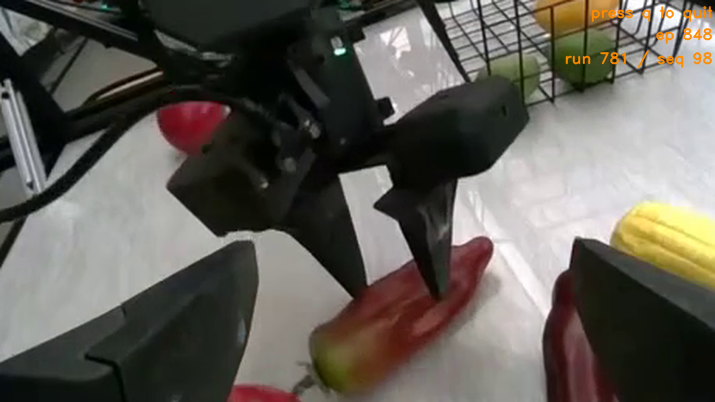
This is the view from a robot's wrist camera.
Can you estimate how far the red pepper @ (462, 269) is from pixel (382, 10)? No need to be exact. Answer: 0.49 m
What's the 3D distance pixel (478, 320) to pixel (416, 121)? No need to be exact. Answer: 0.13 m
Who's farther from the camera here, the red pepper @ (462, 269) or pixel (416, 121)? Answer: the red pepper @ (462, 269)
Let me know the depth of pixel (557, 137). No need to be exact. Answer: 0.38 m
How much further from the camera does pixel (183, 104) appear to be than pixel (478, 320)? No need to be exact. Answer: 0.22 m
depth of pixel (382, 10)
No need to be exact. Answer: 0.68 m
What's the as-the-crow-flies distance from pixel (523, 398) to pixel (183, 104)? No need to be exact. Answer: 0.41 m
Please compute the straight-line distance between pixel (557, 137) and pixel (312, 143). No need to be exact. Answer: 0.24 m
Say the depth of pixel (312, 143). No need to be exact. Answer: 0.22 m
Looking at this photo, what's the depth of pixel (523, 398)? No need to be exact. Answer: 0.25 m
